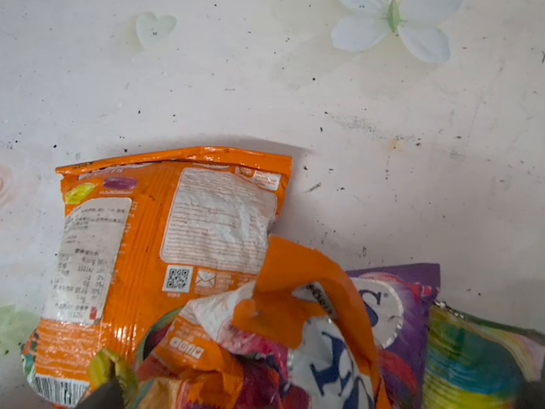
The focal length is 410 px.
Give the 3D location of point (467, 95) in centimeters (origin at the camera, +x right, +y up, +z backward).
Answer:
(13.5, 7.0, -26.4)

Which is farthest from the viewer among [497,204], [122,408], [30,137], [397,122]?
[30,137]

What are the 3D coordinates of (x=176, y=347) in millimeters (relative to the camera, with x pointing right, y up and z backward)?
(-36, -52, -172)

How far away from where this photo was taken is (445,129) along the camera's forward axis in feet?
0.849

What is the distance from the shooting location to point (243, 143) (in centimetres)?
28.0

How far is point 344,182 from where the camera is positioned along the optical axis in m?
0.259

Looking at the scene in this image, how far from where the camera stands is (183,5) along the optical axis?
0.331 metres

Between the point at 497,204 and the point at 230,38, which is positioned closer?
the point at 497,204

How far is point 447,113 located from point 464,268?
9.7 cm

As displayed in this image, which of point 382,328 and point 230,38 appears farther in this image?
point 230,38

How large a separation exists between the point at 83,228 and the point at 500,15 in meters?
0.304

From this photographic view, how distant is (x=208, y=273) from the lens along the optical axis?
206mm

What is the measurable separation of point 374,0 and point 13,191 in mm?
286

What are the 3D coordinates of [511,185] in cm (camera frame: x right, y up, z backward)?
(15.0, 1.1, -24.0)

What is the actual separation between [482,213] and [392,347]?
10.1 centimetres

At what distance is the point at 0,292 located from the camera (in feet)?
0.899

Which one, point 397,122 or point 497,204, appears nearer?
point 497,204

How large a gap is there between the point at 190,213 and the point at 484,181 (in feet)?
0.580

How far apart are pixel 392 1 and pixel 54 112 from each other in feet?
0.862

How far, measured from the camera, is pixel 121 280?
199 millimetres

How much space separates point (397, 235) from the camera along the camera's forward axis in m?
0.243

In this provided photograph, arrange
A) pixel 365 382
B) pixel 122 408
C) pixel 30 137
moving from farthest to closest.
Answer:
pixel 30 137, pixel 365 382, pixel 122 408

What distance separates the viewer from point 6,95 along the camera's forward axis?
0.326 m
